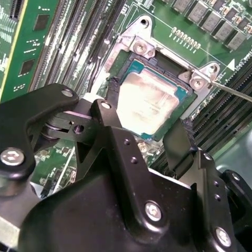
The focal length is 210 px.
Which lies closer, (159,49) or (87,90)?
(159,49)

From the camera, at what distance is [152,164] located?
0.639ft

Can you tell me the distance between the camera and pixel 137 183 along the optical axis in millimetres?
69

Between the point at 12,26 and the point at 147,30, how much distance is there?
8.6 centimetres

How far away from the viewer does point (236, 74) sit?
5.63 inches

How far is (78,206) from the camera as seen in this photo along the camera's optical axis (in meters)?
0.06

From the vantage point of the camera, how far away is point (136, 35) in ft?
0.42

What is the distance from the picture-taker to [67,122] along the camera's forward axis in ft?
0.32

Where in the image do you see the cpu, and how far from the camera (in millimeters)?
(146, 96), 147 millimeters

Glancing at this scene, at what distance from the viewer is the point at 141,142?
17.6 cm

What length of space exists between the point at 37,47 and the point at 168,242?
0.409 ft

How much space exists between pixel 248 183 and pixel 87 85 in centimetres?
14.0

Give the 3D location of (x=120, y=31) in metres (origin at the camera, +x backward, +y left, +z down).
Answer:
(-0.130, 0.004, -0.059)

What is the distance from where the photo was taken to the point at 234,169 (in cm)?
16.9

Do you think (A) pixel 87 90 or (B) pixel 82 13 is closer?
(B) pixel 82 13

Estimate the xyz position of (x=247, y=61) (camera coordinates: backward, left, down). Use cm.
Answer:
(-13.7, -8.2, -4.4)

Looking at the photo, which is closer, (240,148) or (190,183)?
(190,183)
